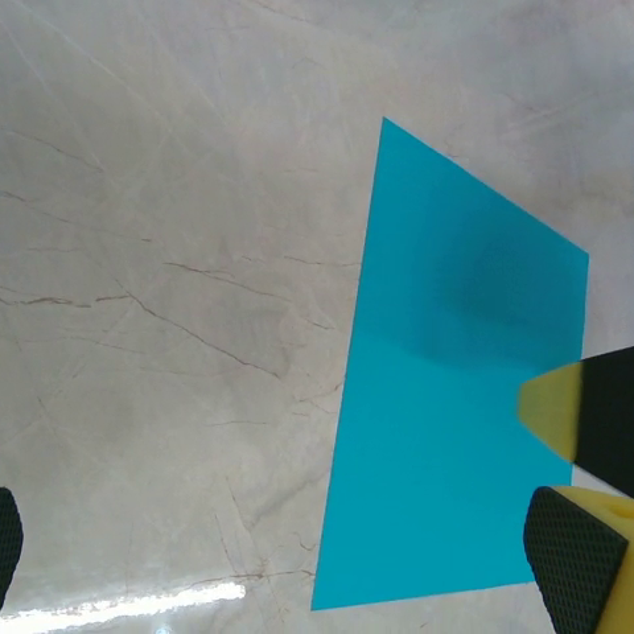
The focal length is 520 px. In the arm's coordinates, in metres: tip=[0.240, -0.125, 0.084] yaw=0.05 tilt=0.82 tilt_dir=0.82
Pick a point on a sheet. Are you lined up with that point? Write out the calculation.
Sheet: pixel (445, 398)
Where the gripper would land if it went straight down: (121, 457)
Gap right in the image ≈ 0.152 m
Gap up in the image ≈ 0.009 m
Image right, in the arm's axes = (cos(yaw), sin(yaw)) = (cos(0.05), sin(0.05)) = (0.999, 0.050)
Image up, in the arm's axes = (-sin(yaw), cos(yaw)) = (-0.050, 0.999)
Move = gap right × image right + gap up × image up = 0.152 × (0.999, 0.050) + 0.009 × (-0.050, 0.999) = (0.151, 0.017) m
New position = tip + move = (0.240, -0.125) + (0.151, 0.017) = (0.391, -0.108) m
Length of the move = √(0.151² + 0.017²) = 0.152 m
Lined up (within 0.02 m)? 0.152 ≥ 0.02, so no
